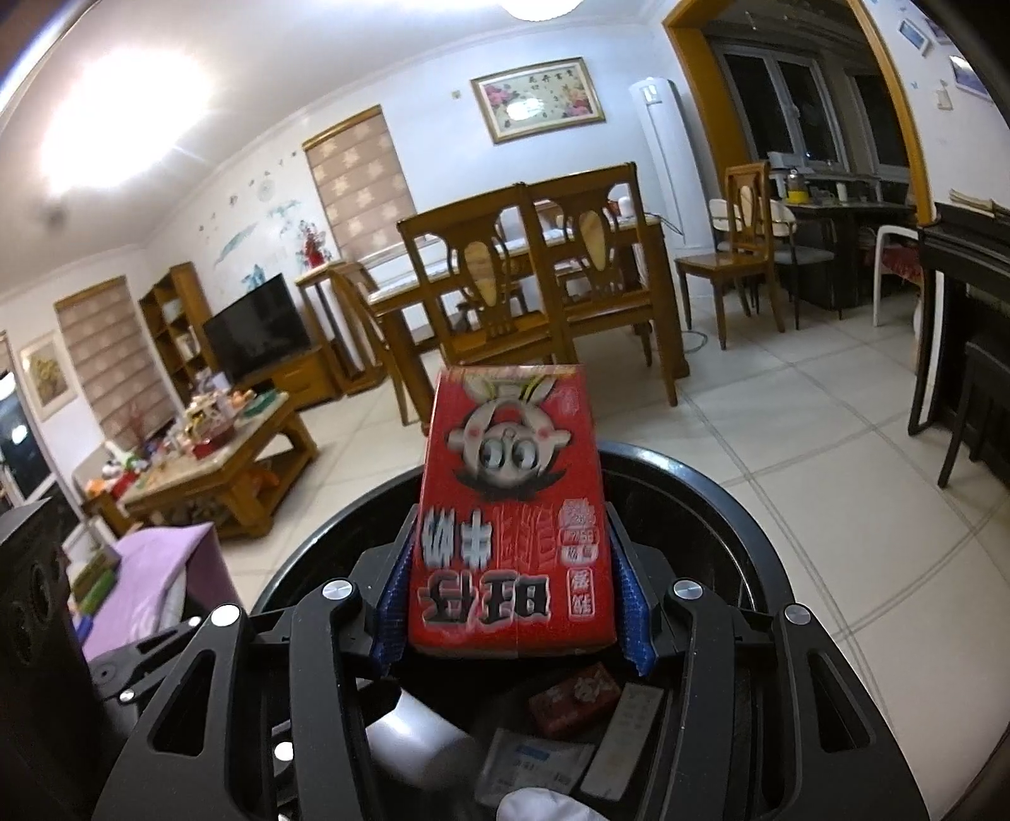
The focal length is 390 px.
Question: I'm wondering whether the small red drink carton at (510, 568) is less wide than 0.3 ft. (Y/N)
Answer: Y.

Question: closer to camera: the television or the small red drink carton at (510, 568)?
Answer: The small red drink carton.

